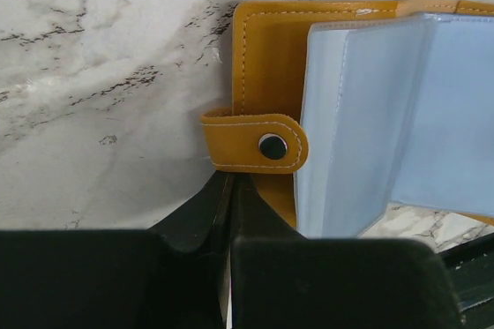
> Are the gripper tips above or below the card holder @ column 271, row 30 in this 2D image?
below
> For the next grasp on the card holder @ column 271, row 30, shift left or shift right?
right
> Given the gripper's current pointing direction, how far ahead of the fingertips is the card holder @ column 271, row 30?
0.021 metres
